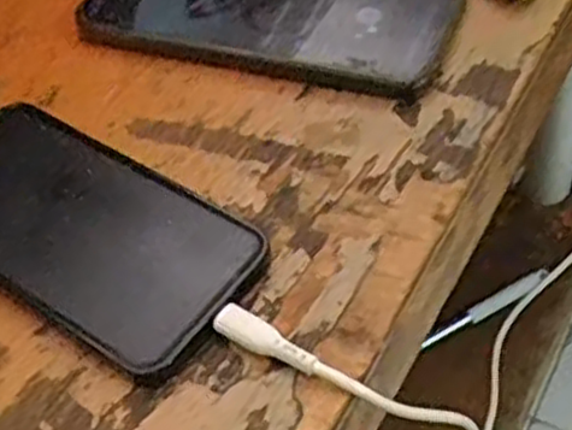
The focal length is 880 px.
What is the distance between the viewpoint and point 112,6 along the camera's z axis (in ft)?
1.378

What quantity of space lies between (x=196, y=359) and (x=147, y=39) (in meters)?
0.169

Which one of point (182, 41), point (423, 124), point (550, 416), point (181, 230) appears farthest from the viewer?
point (550, 416)

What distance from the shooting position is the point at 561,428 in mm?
1054

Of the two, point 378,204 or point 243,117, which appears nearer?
point 378,204

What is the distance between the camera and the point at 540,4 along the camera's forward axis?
1.317 feet

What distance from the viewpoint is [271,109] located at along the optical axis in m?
0.381

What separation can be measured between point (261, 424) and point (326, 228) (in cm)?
8.4

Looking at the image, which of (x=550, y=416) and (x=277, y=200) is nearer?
(x=277, y=200)

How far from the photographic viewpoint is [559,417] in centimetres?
105.4

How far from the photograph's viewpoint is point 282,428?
0.286m

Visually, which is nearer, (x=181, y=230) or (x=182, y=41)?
(x=181, y=230)

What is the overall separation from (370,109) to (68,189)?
0.423 feet

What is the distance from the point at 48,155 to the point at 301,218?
108 mm

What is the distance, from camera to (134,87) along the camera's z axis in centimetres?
39.5

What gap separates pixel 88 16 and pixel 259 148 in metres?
0.117

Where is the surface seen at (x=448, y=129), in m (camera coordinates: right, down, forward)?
(0.066, -0.035, 0.363)

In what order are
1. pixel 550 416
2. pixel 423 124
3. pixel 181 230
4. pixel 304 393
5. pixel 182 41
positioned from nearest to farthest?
pixel 304 393 < pixel 181 230 < pixel 423 124 < pixel 182 41 < pixel 550 416

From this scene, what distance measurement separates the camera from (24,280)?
32.8 centimetres

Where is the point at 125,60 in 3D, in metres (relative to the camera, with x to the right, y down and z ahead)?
(-0.073, -0.070, 0.405)

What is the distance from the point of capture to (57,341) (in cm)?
31.6

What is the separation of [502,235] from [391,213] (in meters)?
0.685

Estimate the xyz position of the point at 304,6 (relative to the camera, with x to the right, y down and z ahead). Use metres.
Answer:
(0.008, -0.094, 0.406)
